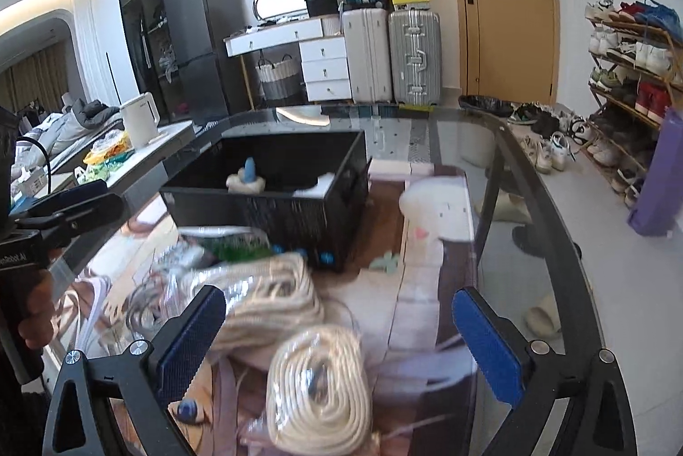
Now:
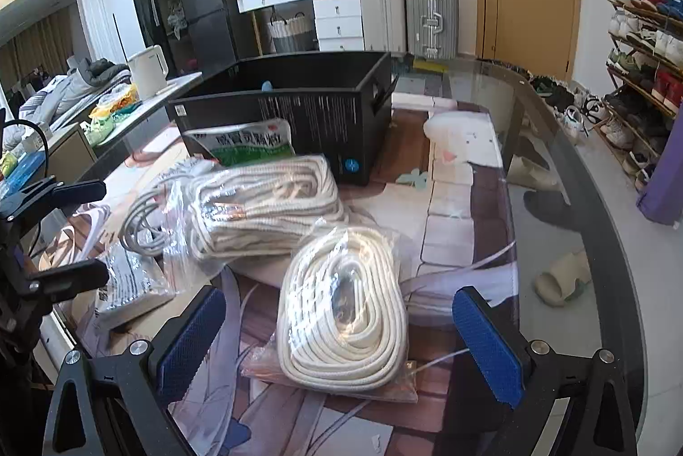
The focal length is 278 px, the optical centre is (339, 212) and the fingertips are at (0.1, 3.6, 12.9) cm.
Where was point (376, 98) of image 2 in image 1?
[350, 185]
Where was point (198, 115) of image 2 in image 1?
[185, 206]
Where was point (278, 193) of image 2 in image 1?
[261, 293]
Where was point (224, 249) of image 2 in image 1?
[219, 342]
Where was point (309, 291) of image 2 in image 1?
[290, 380]
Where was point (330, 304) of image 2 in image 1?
[307, 391]
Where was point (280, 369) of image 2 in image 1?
[270, 439]
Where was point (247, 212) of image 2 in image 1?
[235, 312]
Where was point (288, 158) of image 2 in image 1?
[269, 257]
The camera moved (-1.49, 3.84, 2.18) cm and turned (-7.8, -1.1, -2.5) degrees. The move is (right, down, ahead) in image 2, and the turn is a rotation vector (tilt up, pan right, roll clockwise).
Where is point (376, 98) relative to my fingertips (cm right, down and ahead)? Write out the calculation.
In image 1: (350, 185)
Lens distortion: too large to triangulate
Depth by eye ≈ 19.8 cm
Right of the camera ≈ 2.8 cm
Down from the camera ≈ -8.6 cm
From the fingertips = (right, down, depth) - fingertips = (2.8, -8.6, 19.8) - (0.1, 3.6, 12.9) = (2.7, -12.2, 6.9) cm
Between the fingers? no
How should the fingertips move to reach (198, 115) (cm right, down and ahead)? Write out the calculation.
In image 1: (185, 206)
Lens distortion: too large to triangulate
Depth by eye ≈ 20.0 cm
Right of the camera ≈ -11.9 cm
Down from the camera ≈ -8.1 cm
From the fingertips = (right, down, depth) - fingertips = (-11.9, -8.1, 20.0) - (0.1, 3.6, 12.9) = (-12.0, -11.7, 7.1) cm
Between the fingers? no
